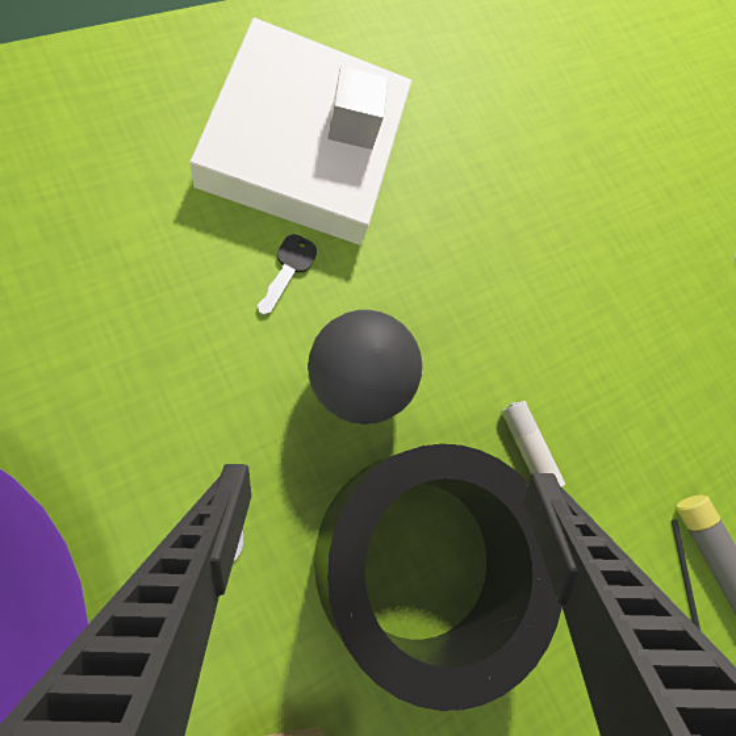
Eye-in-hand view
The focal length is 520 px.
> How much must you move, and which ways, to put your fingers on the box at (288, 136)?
Left: 5.1 cm, up: 8.1 cm, forward: 19.1 cm
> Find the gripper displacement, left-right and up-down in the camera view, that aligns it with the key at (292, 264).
Left: 5.0 cm, up: 1.8 cm
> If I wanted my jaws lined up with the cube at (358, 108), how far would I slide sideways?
Left: 1.2 cm
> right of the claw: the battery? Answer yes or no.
Yes
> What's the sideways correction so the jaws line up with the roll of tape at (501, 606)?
Right: 5.6 cm
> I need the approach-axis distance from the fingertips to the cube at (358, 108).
17.9 cm
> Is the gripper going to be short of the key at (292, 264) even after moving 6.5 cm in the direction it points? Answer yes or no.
Yes
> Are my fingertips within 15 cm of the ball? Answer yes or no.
Yes
